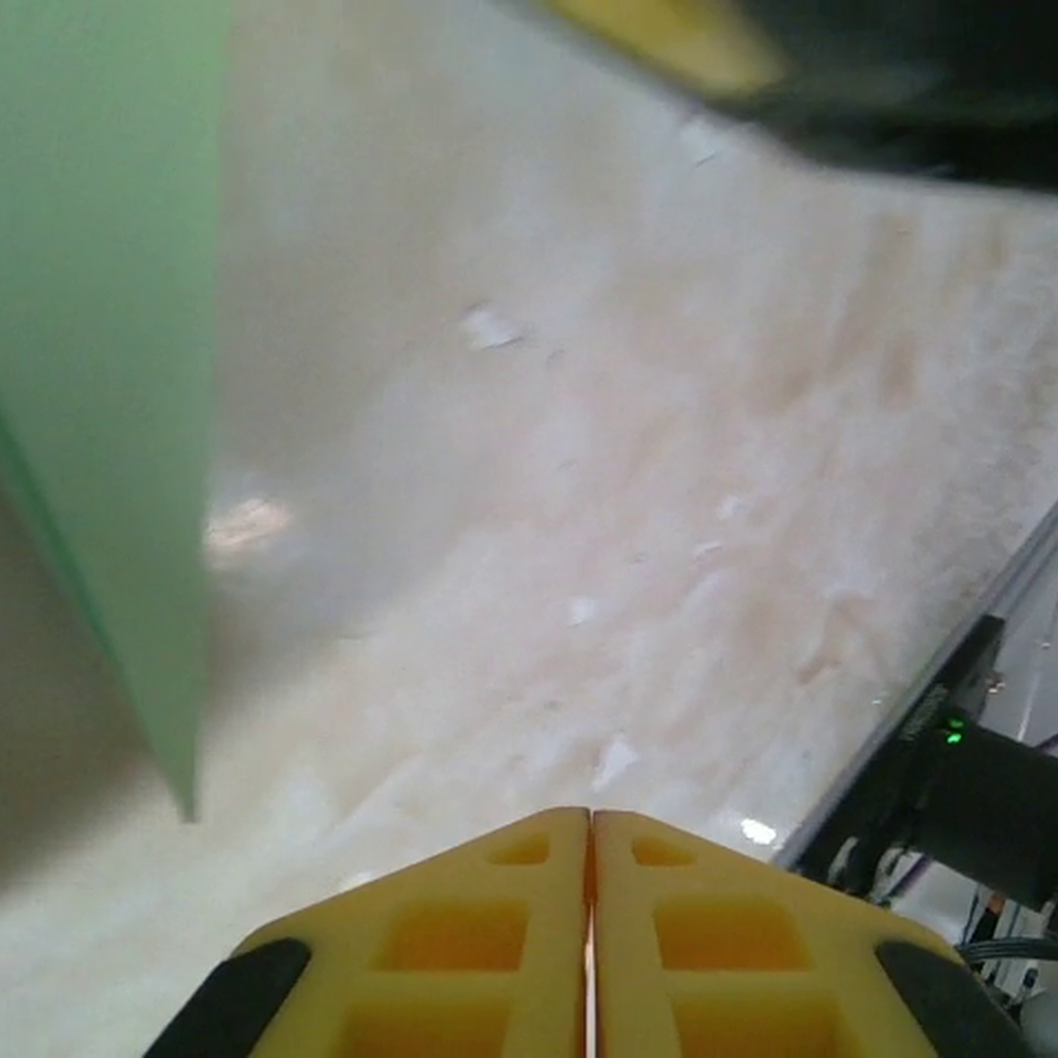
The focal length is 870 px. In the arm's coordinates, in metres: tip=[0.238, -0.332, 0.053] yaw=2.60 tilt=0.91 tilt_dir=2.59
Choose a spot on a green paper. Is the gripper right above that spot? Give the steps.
Green paper: at (58, 122)
Spot straight below the gripper: (360, 712)
Error right in the picture ≈ -0.021 m
Error up in the picture ≈ 0.071 m
Picture right, in the arm's axes = (cos(yaw), sin(yaw)) = (cos(2.60), sin(2.60)) = (-0.857, 0.516)
Picture up, in the arm's axes = (-sin(yaw), cos(yaw)) = (-0.516, -0.857)
Move = error right * picture right + error up * picture up = -0.021 * (-0.857, 0.516) + 0.071 * (-0.516, -0.857) = (-0.019, -0.072) m
Goal = tip + move = (0.238, -0.332) + (-0.019, -0.072) = (0.219, -0.404) m
Distance to move = sqrt((-0.019)^2 + (-0.072)^2) = 0.074 m
Lined up (within 0.02 m)? 0.074 >= 0.02, so no
